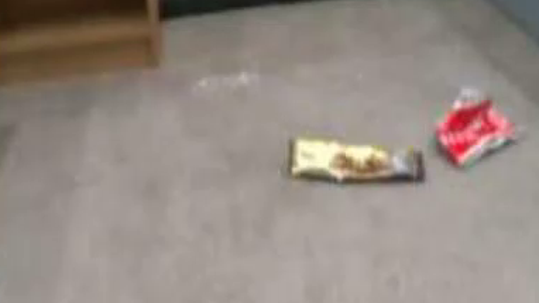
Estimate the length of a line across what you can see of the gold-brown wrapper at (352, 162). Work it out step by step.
True size ≈ 20.3 cm
Edge pixels: (288, 156), (423, 169)
Apparent size = √((423 - 288)² + (169 - 156)²) = 136 px
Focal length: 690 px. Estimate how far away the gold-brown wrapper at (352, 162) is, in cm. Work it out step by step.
Depth = focal length · true size / apparent size = 690 · 20.3 / 136 = 103.0 cm
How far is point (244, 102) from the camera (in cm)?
132.8
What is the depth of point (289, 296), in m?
0.838
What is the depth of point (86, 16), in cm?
162.7
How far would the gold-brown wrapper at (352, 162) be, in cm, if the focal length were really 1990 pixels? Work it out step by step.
Depth = focal length · true size / apparent size = 1990 · 20.3 / 136 = 297.0 cm
